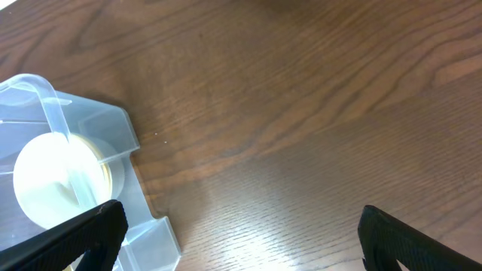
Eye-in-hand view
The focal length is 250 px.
Left or right of the gripper: the container at (69, 142)?
Answer:
left
Along the gripper's pointing direction, would the container at (69, 142) lie beyond a 300 mm advance?
Answer:
nope
